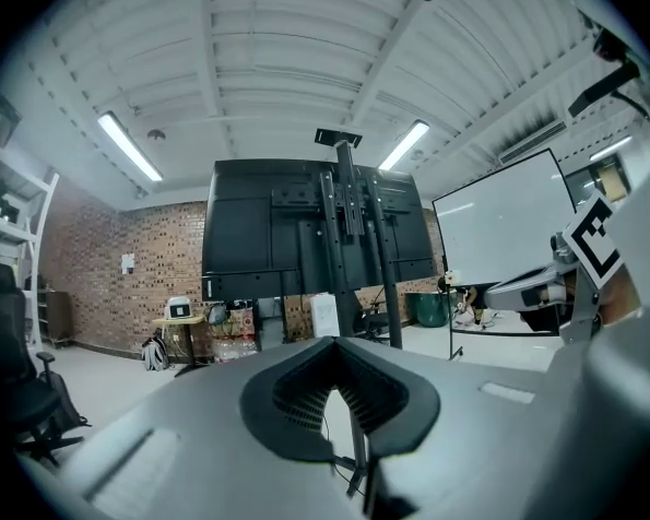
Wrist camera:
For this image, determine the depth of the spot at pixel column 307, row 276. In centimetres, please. 64.6 centimetres.
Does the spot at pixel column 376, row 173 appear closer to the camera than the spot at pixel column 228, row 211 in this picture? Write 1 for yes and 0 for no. 0
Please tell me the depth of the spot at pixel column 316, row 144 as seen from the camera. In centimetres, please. 204.0 centimetres.
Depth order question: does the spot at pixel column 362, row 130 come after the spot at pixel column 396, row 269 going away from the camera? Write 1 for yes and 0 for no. 1
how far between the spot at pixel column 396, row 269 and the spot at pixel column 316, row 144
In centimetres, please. 216.5 centimetres.
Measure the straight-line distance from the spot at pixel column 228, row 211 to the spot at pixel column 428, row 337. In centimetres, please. 280.9 centimetres.
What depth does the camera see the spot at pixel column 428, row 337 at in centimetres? 210.2 centimetres.
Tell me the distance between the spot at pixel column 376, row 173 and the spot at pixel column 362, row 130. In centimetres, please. 124.7 centimetres.
